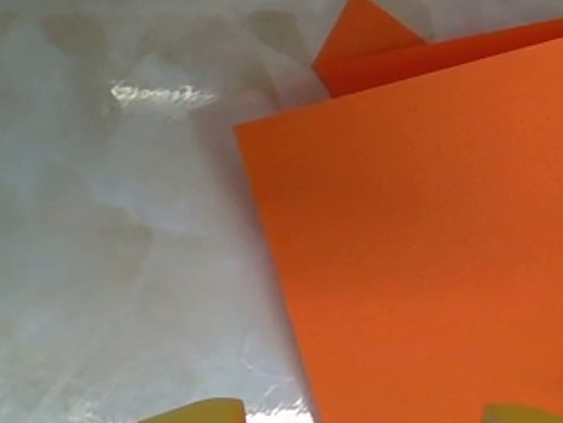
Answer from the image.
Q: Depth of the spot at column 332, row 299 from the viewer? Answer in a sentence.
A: Measured from the camera, the spot at column 332, row 299 is 13.6 cm away.
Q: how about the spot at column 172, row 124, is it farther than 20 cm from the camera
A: no
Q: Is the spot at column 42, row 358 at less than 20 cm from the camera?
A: yes
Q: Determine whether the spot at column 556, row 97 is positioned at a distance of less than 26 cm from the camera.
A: yes
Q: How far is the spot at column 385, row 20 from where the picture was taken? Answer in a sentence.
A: The spot at column 385, row 20 lies at roughly 14.3 cm from the camera.
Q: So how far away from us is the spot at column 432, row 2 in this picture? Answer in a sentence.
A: The camera sees the spot at column 432, row 2 at a depth of 14.5 cm.
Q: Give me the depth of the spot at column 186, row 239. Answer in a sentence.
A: Measured from the camera, the spot at column 186, row 239 is 13.9 cm away.
